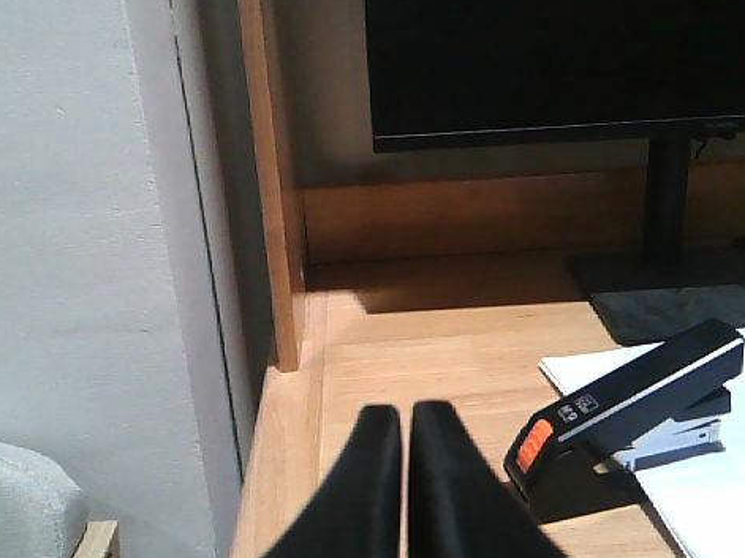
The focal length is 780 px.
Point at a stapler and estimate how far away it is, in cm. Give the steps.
Position in the image: (652, 413)
Edge pixels: (608, 375), (657, 466)
Span in pixels = √((657 − 608)² + (466 − 375)²) = 103 px
Physical span ≈ 6.3 cm
Depth = focal length × physical span ÷ span in pixels = 780 × 6.3 ÷ 103 = 47.7 cm
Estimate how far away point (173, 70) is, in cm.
58.6
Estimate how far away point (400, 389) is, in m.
0.577
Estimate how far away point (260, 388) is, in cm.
80.3
